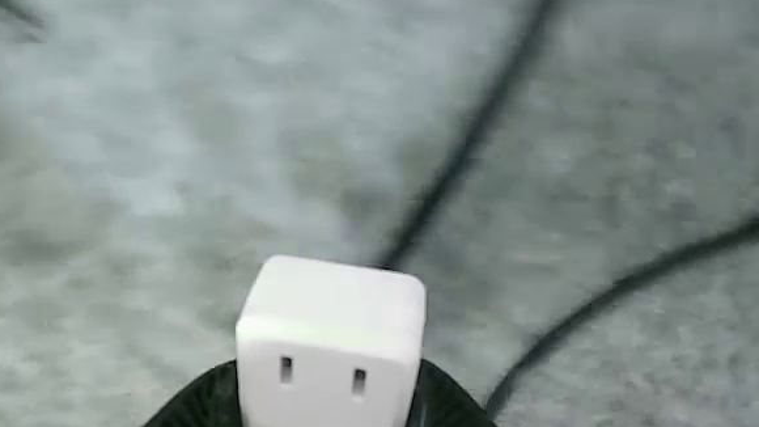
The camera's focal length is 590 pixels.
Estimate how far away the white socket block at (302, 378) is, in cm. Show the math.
Physical size ≈ 3.5 cm
Endpoints: (237, 367), (412, 397)
Size in the image = √((412 - 237)² + (397 - 367)²) = 178 px
Depth = focal length × physical size / size in the image = 590 × 3.5 / 178 = 11.6 cm
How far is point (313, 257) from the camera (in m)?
0.15
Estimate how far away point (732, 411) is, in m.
0.17
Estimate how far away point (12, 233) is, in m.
0.15
